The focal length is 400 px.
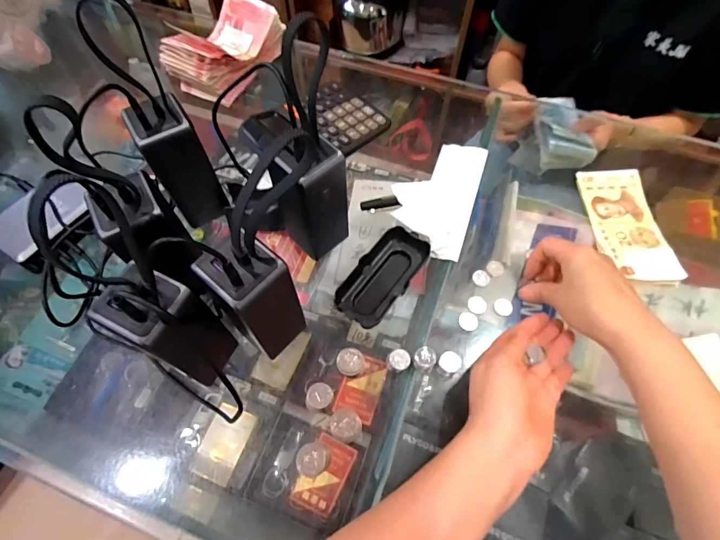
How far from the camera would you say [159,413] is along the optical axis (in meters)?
0.54

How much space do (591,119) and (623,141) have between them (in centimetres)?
13.2

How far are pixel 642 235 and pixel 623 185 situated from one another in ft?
0.22

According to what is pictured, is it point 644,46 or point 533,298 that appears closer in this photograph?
point 533,298

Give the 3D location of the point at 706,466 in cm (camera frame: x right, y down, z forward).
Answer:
(21.2, 12.0, 24.3)

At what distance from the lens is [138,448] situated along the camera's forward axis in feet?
1.68

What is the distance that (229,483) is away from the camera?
1.608 feet

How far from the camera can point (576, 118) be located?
0.65m

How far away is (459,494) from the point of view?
268 mm

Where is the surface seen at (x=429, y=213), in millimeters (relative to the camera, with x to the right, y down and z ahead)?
(78, -63, 443)

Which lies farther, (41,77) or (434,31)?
(434,31)

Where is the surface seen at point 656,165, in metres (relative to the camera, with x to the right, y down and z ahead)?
(1.114, -0.393, 1.492)

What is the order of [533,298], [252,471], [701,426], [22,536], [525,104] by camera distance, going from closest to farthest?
1. [701,426]
2. [533,298]
3. [252,471]
4. [525,104]
5. [22,536]

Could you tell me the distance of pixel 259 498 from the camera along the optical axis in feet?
1.64

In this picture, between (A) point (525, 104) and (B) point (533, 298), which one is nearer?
(B) point (533, 298)

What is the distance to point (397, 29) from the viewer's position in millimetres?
1380

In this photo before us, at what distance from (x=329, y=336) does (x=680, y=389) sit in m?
0.41

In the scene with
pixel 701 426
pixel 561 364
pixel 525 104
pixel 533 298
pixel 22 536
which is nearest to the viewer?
pixel 701 426

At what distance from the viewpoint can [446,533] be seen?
26.0 centimetres

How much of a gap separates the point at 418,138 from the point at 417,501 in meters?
1.48

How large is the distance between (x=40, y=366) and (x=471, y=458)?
0.57 m

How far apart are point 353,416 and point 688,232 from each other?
1514 millimetres

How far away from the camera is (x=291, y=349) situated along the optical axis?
56.5 cm
